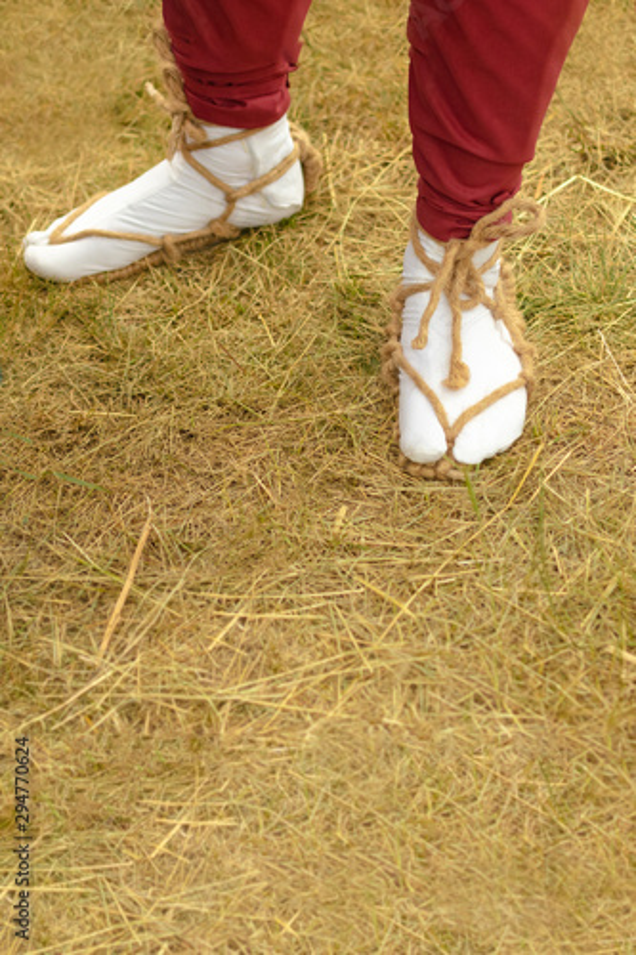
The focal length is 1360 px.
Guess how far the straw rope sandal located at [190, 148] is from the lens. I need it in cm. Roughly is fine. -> Roughly 106 centimeters
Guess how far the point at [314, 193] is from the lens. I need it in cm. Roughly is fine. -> Roughly 118 centimeters
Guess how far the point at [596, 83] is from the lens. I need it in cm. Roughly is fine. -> Roughly 128 centimeters
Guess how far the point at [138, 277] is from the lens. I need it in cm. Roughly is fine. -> Roughly 112 centimeters
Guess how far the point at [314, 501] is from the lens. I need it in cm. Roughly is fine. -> Roughly 97 centimeters
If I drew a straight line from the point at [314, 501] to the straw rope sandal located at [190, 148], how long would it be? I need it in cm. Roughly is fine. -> Roughly 31 centimeters
